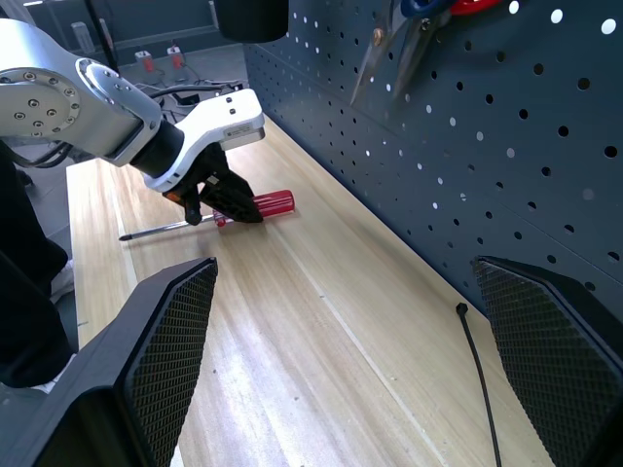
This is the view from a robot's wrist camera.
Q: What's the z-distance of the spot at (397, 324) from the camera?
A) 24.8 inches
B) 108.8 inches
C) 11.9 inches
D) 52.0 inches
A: C
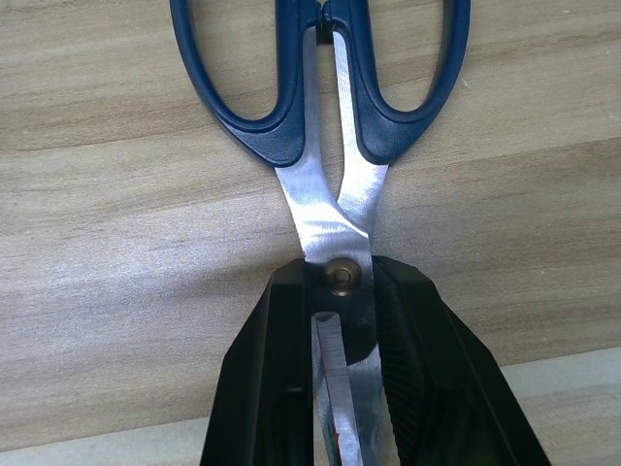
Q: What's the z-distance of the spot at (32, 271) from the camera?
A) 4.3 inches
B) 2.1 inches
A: A
